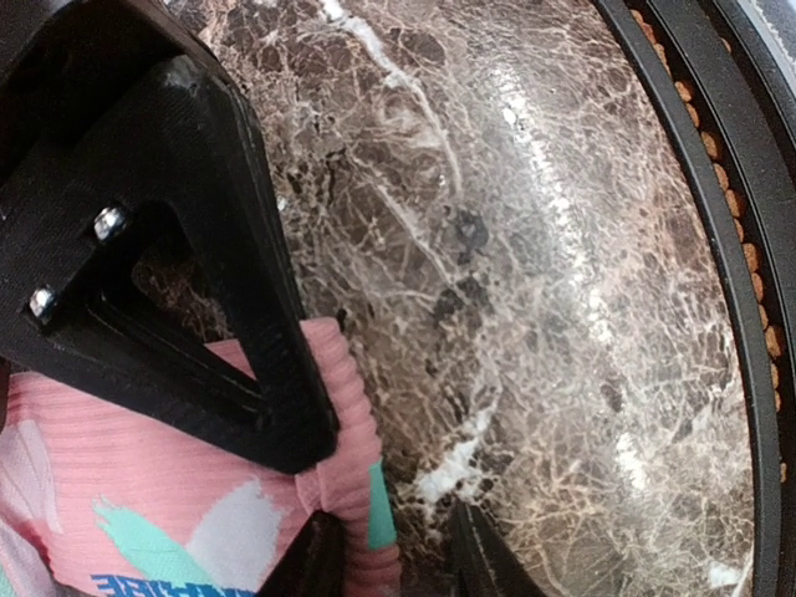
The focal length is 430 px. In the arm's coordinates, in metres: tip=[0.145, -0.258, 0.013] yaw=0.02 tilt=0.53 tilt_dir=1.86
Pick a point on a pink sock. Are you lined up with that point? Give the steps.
Pink sock: at (131, 506)
Where the gripper would land: (398, 526)
Gap right in the picture ≈ -0.076 m
Gap up in the picture ≈ -0.003 m
Picture right, in the arm's axes = (cos(yaw), sin(yaw)) = (cos(0.02), sin(0.02)) = (1.000, 0.020)
Picture up, in the arm's axes = (-sin(yaw), cos(yaw)) = (-0.020, 1.000)
Move = gap right × picture right + gap up × picture up = -0.076 × (1.000, 0.020) + (-0.003) × (-0.020, 1.000) = (-0.076, -0.005) m
Goal = tip + move = (0.145, -0.258) + (-0.076, -0.005) = (0.069, -0.263) m
Distance to move = √((-0.076)² + (-0.005)²) = 0.076 m
Lined up (within 0.02 m)? 0.076 ≥ 0.02, so no
